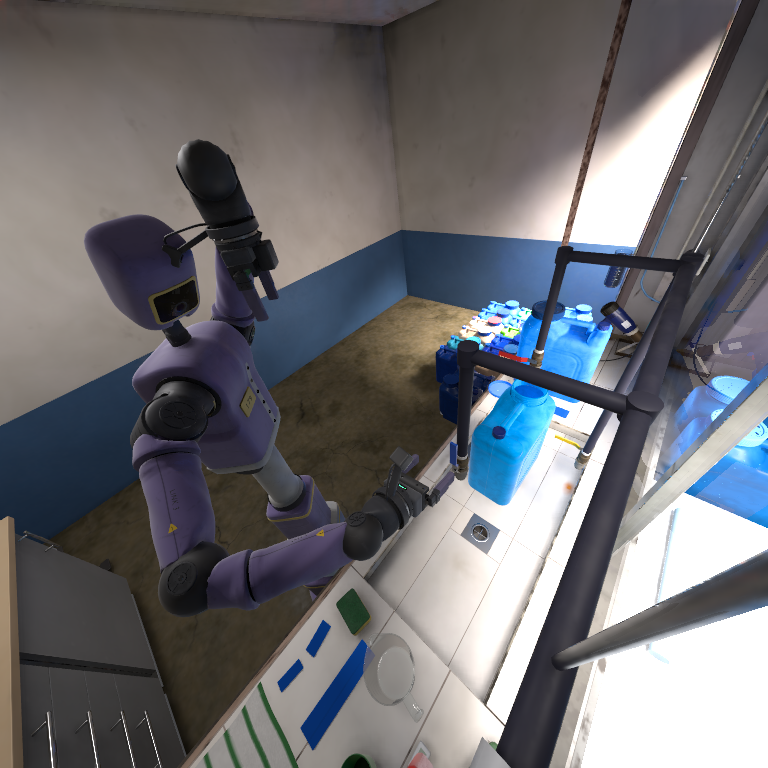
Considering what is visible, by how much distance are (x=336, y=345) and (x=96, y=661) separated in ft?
9.68

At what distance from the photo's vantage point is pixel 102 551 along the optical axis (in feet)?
6.63

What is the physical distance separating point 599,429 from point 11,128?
2956 millimetres

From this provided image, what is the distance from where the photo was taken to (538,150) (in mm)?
2413

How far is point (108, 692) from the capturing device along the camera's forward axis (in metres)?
1.09

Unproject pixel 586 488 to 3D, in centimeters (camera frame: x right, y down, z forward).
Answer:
(73.0, 37.7, 103.9)

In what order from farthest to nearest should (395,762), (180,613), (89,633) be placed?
(89,633)
(395,762)
(180,613)

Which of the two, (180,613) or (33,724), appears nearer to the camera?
(180,613)

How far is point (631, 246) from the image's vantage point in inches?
93.47

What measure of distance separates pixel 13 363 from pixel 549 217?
4.08m

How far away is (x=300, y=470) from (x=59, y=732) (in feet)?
4.91

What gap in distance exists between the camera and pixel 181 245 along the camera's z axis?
0.42 meters

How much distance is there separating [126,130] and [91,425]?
1944 millimetres

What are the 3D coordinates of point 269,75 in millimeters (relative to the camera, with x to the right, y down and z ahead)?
(-851, -2292, 2142)

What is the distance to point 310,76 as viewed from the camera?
92.31 inches

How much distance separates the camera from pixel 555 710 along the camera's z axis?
175 mm

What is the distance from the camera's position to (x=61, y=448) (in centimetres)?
201.6

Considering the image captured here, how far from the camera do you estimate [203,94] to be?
1.92 meters

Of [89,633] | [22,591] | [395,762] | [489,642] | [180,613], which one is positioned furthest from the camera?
[89,633]

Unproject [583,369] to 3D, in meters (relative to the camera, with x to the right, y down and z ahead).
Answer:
(0.829, -0.060, 1.198)

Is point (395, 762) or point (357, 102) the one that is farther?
point (357, 102)

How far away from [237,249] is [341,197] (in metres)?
3.08

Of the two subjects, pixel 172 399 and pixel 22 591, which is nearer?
pixel 172 399
